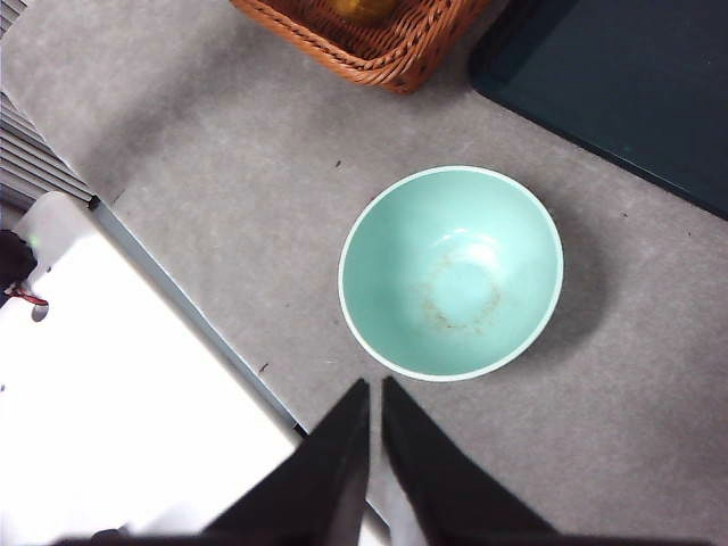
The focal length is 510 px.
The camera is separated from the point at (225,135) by 43cm.
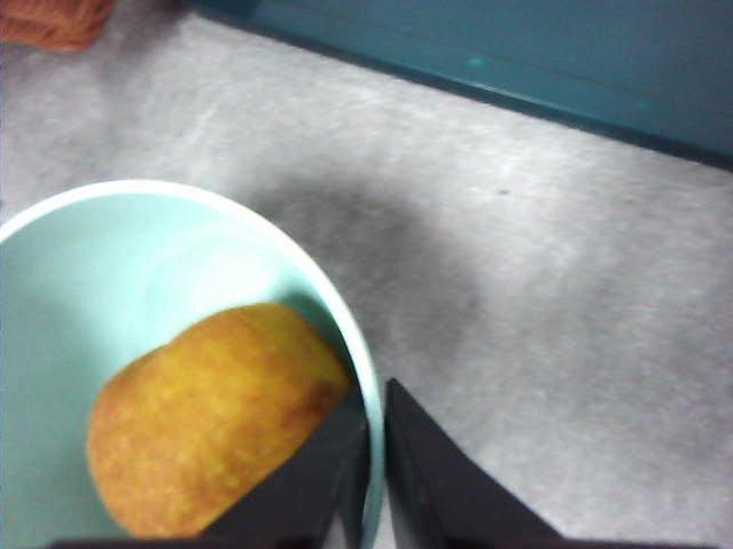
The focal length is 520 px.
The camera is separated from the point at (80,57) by 21cm.
